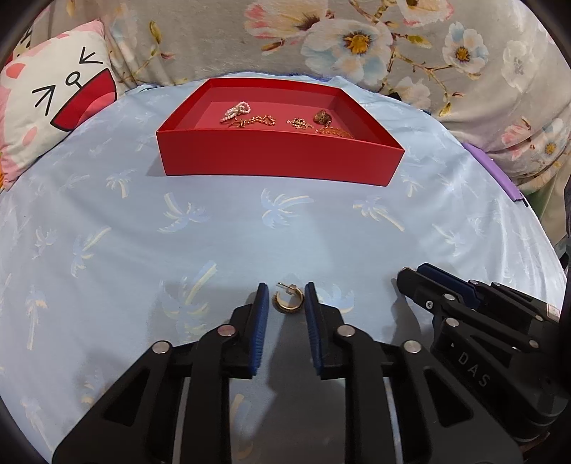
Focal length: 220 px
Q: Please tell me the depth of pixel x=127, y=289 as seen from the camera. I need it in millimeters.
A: 112 mm
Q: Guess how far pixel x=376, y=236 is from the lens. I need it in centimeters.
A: 17.3 cm
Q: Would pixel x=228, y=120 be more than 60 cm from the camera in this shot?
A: No
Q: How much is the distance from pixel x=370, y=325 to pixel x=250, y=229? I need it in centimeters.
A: 10.6 cm
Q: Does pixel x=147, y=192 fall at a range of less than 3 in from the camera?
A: No
